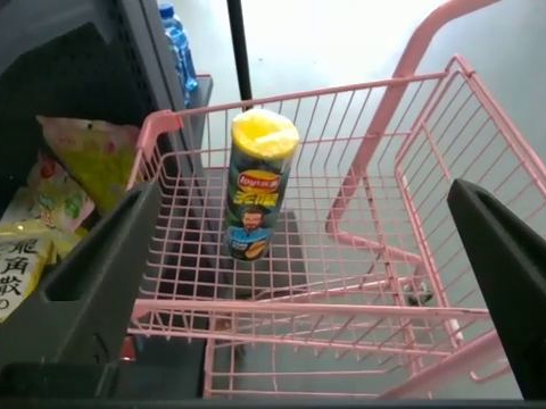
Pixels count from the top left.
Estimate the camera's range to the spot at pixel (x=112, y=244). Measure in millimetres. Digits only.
91
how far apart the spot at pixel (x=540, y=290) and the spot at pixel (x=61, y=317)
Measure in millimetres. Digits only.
96
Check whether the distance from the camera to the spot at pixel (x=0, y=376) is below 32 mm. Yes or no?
no
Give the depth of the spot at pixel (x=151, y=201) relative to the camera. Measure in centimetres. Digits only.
11.6
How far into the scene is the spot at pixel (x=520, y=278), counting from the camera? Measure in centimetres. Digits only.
8.3
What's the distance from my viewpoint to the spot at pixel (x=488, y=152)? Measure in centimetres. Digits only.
134.7
